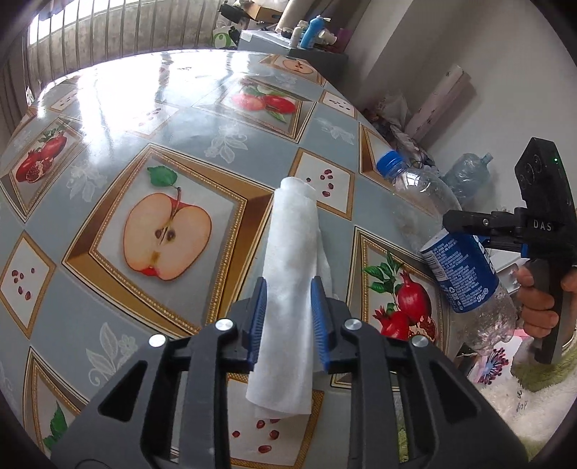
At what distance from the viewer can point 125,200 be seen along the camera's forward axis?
5.36 inches

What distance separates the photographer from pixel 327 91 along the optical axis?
0.34 meters

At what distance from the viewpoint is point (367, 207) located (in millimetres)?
213

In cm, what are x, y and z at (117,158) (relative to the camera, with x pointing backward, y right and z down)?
(-14.9, -15.9, -6.5)

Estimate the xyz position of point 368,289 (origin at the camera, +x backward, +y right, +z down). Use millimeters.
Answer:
(-166, 62, 48)

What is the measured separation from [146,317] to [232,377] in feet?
0.21

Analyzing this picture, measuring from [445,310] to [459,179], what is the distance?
55.90 inches

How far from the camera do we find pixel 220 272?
0.452 ft

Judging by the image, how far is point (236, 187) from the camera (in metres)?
0.17

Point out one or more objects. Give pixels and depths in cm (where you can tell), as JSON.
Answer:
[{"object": "rolled white paper towel", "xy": [292, 260], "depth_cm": 13.8}, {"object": "fruit-patterned table", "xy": [144, 119], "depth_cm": 18.1}, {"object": "large clear water jug", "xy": [467, 173]}]

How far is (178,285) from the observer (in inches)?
4.88

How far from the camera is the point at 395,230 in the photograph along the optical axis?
0.21 meters

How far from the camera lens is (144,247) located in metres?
0.13

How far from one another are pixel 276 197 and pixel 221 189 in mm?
45

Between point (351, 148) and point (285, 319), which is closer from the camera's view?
point (285, 319)

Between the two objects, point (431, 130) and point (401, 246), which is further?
point (431, 130)

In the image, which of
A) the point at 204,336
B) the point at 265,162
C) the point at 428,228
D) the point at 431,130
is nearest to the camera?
the point at 204,336

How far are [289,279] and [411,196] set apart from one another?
0.666 ft
